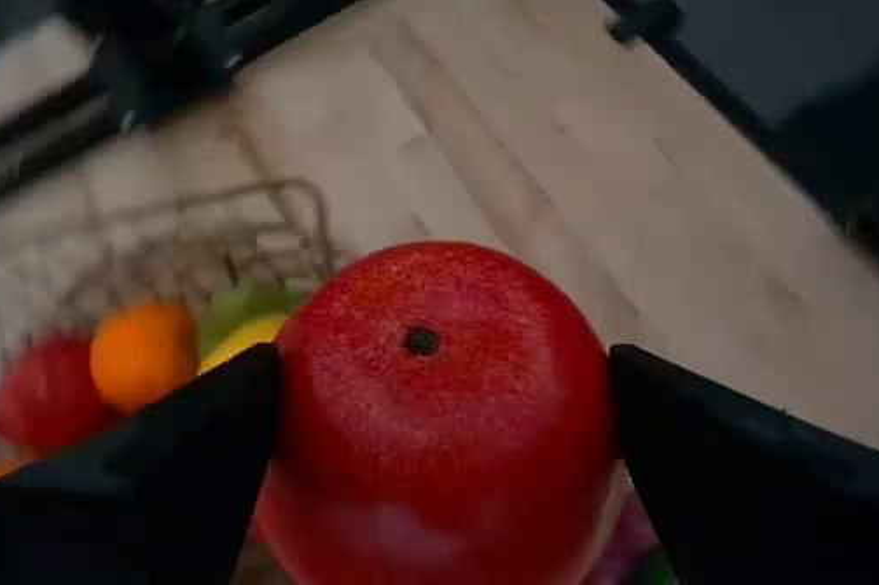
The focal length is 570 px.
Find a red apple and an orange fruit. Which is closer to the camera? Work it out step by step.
Red apple: pixel (441, 477), depth: about 9.1 cm
Orange fruit: pixel (142, 350), depth: about 34.5 cm
Compare the depths: 9.1 < 34.5
Closer: red apple
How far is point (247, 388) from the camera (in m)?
0.086
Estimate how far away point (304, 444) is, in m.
0.098
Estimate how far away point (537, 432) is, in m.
0.092
